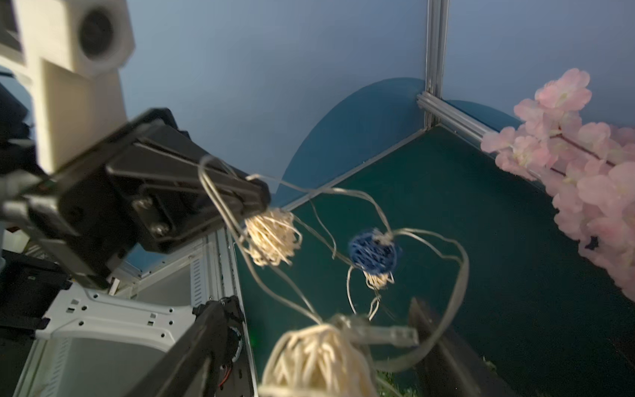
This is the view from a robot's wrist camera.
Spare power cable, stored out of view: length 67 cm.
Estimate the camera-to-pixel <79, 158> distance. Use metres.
0.135
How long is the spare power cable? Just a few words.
67 cm
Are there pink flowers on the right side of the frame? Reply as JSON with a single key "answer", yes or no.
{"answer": "yes"}
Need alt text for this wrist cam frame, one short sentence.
A robot gripper holds a looped cord strung with woven balls, with pink blossoms off to the right.
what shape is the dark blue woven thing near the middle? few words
Roughly round, like a ball
